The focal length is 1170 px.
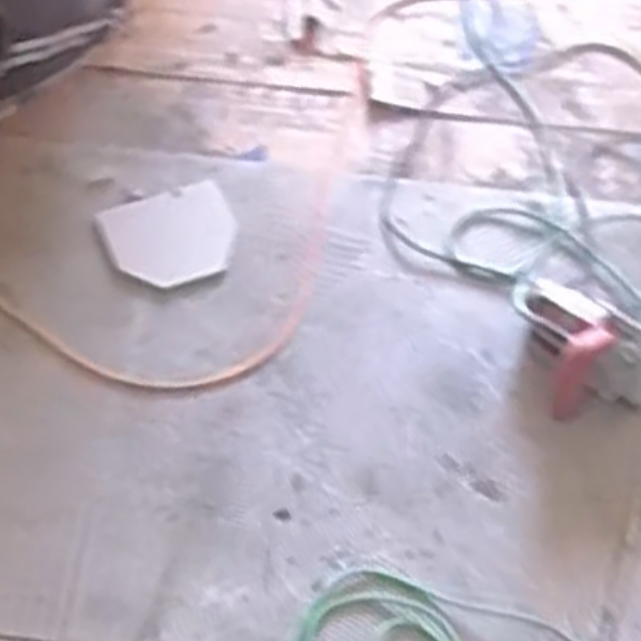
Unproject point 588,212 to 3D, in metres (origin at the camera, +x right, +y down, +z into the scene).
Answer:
(0.369, -0.148, 1.651)

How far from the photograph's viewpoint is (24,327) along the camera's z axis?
149.9 cm

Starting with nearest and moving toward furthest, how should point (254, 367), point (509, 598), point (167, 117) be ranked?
1. point (509, 598)
2. point (254, 367)
3. point (167, 117)

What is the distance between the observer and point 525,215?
1.642 metres

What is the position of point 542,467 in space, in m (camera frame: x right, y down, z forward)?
(0.271, 0.181, 1.446)

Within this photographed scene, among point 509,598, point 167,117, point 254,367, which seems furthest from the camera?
point 167,117

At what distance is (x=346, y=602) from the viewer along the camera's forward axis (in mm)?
1342

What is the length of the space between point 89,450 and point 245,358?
0.766 ft

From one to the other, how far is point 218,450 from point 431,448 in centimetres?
26.5

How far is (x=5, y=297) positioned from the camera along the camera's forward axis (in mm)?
1519

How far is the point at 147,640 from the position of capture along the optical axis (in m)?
1.302

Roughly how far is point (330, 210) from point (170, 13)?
39.1 centimetres

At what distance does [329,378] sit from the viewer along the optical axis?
1507 millimetres

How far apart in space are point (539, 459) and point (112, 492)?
52.3 cm

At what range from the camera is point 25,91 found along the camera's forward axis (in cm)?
157.8

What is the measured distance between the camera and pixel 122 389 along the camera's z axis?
4.814 feet

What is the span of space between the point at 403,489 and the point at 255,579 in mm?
213

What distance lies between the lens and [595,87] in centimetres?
176.0

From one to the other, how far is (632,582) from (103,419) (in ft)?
2.175

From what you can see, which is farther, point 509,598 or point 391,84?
point 391,84

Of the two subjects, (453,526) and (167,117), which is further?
(167,117)

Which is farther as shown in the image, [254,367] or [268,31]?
[268,31]

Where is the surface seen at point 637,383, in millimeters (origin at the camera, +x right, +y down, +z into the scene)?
(388, 78, 1461)
